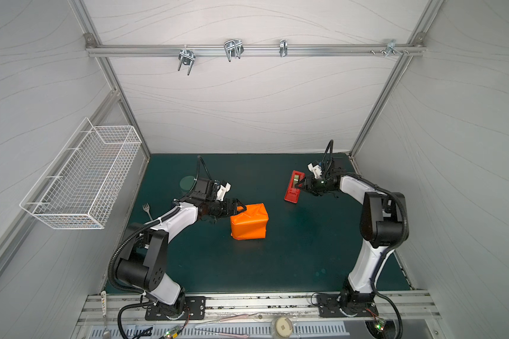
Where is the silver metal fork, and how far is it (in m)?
(146, 207), 0.999 m
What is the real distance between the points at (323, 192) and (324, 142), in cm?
45.6
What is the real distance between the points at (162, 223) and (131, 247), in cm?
8.0
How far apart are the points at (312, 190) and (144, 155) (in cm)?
94.5
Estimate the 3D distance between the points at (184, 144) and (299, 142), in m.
0.654
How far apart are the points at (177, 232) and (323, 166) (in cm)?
66.2
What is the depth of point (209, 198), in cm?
78.6
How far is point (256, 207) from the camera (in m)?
0.865
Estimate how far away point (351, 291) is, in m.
0.664
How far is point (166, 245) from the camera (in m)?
0.486
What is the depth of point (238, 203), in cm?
82.1
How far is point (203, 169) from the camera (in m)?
0.867
